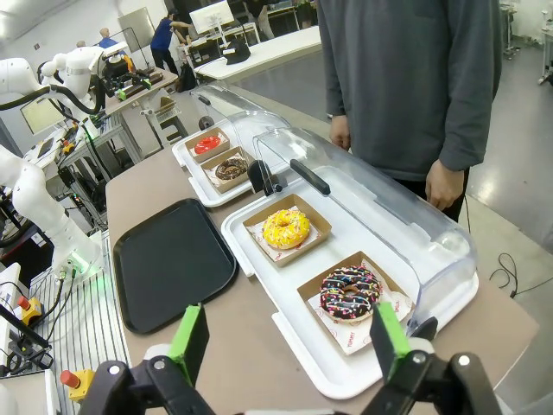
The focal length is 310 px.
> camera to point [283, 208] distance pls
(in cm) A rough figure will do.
66
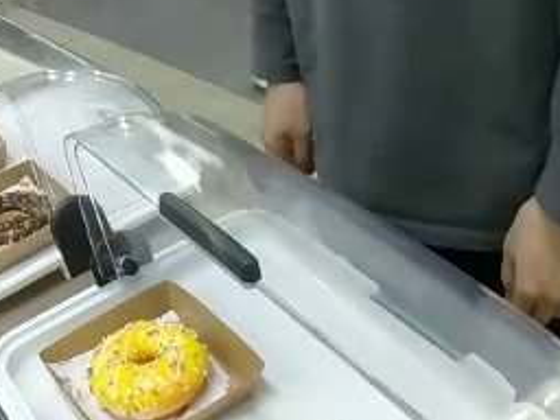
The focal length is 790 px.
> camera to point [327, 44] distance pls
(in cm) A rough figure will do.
65
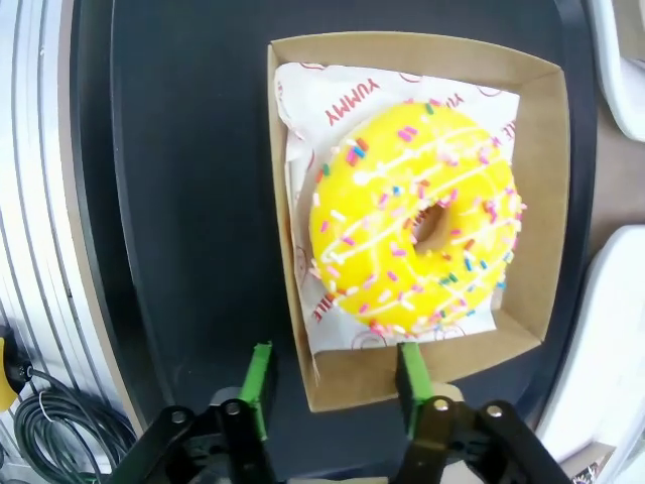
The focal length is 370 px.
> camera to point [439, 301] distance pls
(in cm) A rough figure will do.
13
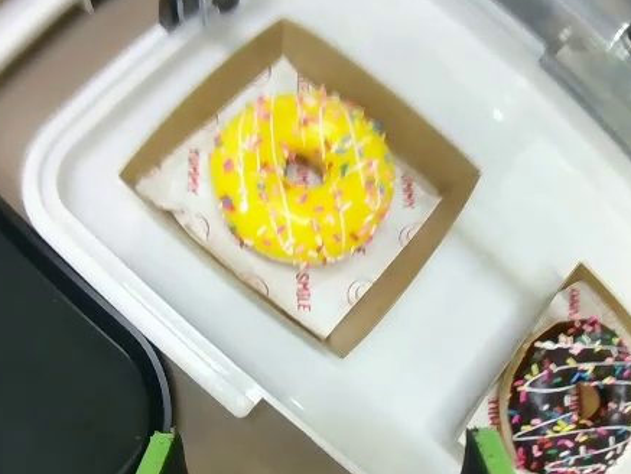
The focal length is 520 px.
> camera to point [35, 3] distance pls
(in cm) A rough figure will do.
27
